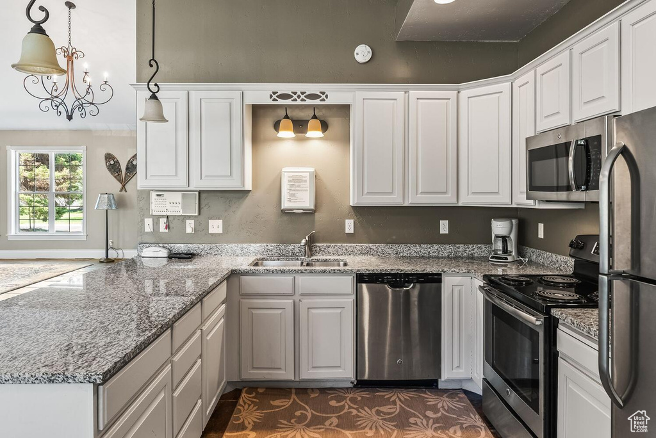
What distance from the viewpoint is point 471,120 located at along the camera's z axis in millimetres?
3035

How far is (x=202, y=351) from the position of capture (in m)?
2.15

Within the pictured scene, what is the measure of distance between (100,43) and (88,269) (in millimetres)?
3673

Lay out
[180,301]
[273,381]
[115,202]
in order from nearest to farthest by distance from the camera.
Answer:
[180,301] < [273,381] < [115,202]

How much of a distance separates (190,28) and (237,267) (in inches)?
83.8

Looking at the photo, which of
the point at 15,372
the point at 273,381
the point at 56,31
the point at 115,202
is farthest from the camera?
the point at 115,202

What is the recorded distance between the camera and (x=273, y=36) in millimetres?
3361

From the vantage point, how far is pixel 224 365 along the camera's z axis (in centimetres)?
269

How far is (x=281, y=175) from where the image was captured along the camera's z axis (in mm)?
3389

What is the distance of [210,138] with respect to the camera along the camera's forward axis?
3088 mm

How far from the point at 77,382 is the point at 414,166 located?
2.61 meters

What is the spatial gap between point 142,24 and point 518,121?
3148mm

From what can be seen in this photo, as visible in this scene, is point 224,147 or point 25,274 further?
point 224,147

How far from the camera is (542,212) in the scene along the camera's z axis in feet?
9.88

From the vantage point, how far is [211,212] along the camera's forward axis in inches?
134

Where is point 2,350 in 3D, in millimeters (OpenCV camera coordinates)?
(-1018, 412, 1221)

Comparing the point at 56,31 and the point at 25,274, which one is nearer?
the point at 25,274

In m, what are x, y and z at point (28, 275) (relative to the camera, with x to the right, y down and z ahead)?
(-1.92, 0.36, 2.50)

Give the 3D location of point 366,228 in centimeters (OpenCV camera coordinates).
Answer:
(34, 8, 343)

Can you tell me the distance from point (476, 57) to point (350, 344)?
2619mm

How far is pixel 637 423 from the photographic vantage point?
3.80 feet

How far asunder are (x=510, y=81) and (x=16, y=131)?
29.0ft

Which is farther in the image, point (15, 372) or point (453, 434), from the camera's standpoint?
point (453, 434)
